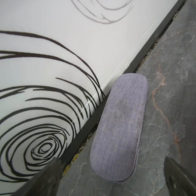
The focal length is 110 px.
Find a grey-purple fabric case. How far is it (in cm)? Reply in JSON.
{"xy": [120, 129], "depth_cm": 14.7}
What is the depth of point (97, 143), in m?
0.150
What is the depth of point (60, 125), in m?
0.198
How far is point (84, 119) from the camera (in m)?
0.234
